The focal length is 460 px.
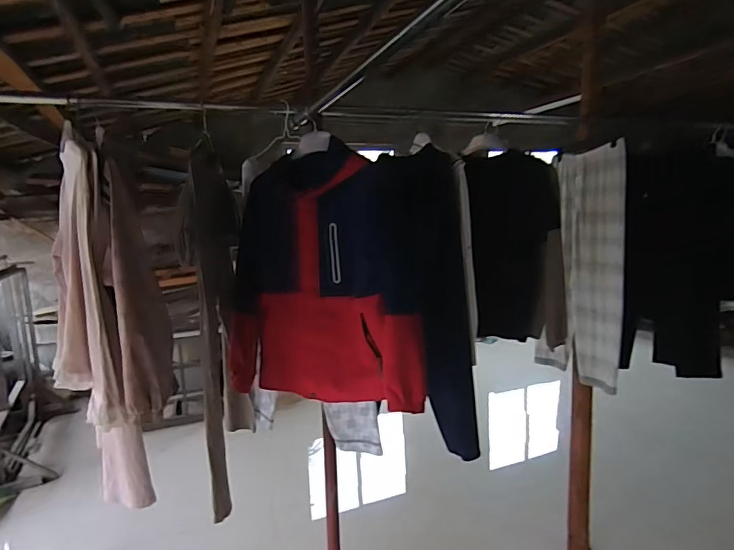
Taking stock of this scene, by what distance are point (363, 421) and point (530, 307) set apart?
787mm

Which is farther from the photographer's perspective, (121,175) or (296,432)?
(296,432)

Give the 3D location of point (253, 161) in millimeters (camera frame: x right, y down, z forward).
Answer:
(-379, -379, 1539)

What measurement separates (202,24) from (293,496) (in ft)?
8.15

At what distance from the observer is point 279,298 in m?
1.38

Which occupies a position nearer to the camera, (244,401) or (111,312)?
(111,312)

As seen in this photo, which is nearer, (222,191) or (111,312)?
(111,312)

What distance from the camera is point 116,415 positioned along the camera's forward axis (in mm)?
1133

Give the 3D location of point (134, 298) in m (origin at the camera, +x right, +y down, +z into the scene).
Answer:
(-0.553, 0.057, 1.094)

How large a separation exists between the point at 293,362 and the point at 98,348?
1.722 feet

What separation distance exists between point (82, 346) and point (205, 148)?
2.102ft

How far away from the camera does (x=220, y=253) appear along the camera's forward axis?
4.733 ft

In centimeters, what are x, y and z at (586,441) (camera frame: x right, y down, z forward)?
(102.2, 77.5, 213.4)

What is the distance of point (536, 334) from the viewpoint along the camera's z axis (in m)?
1.76

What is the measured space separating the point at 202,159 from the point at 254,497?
160.3cm

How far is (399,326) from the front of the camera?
3.921 feet

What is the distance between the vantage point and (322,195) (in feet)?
4.20

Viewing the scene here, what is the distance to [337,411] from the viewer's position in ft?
4.86

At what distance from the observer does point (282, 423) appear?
7.742 ft

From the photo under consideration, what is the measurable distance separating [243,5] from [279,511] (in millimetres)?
2431

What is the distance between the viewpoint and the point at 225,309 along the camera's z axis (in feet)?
4.69

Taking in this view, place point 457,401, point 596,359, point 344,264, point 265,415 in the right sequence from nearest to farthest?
point 344,264
point 457,401
point 265,415
point 596,359

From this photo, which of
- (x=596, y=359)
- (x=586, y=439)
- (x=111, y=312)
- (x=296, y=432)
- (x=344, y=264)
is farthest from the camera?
(x=296, y=432)
